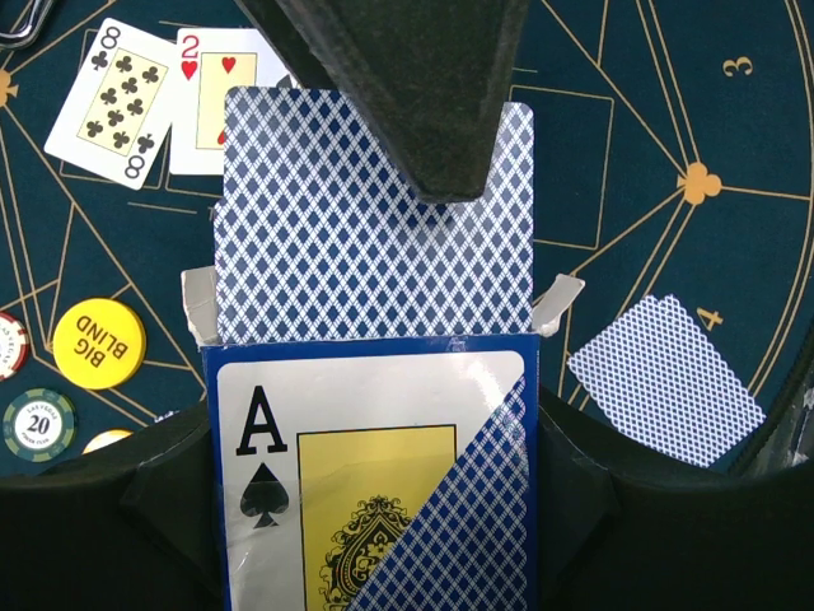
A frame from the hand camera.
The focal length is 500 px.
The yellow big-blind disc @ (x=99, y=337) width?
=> 2.1 inches
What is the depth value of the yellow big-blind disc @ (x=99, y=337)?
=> 10.8 inches
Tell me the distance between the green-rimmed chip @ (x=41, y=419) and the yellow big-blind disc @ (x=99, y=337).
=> 2.2 inches
